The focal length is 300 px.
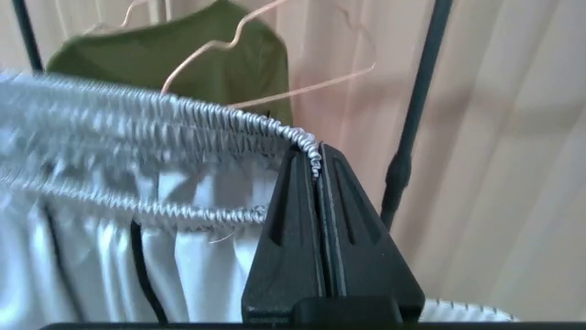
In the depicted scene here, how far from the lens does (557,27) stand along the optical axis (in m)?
0.513

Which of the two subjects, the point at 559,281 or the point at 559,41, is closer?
the point at 559,41

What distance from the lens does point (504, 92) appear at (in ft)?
1.884

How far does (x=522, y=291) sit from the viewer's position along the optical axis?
2.596 ft

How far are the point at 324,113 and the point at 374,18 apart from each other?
0.211 m

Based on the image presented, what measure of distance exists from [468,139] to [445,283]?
1.393ft

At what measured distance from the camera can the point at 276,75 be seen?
54.8 cm

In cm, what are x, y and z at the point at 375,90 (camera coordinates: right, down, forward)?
(17.7, -15.8, 62.0)

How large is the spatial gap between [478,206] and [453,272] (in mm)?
215

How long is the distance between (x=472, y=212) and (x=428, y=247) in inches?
5.60

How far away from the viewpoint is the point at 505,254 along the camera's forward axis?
74.3 cm

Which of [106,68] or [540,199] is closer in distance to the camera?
[106,68]

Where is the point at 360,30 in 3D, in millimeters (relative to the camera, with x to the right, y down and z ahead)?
(134, -263, 575)

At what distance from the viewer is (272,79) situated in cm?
54.8

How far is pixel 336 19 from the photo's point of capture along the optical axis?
573mm

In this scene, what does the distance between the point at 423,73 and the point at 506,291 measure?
0.754 meters

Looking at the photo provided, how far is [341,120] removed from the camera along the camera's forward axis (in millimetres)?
666

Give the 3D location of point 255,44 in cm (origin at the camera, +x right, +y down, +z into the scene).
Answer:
(-6.2, -21.3, 52.0)

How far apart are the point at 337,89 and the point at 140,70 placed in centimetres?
37.7

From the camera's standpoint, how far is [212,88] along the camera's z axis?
1.732ft
